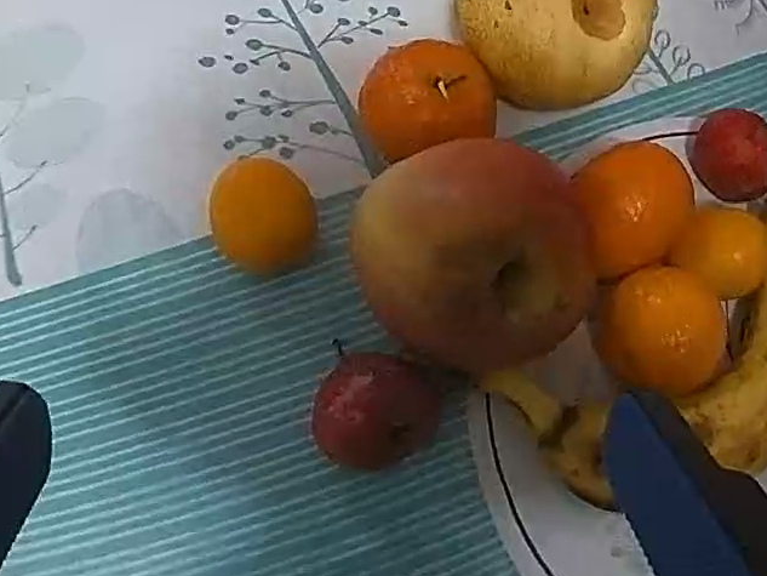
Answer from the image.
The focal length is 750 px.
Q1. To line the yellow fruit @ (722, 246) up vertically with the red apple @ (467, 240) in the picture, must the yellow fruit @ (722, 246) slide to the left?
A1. yes

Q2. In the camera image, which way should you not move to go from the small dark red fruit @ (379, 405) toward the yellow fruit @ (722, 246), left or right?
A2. left

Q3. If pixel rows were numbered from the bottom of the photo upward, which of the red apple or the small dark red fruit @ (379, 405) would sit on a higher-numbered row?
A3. the red apple

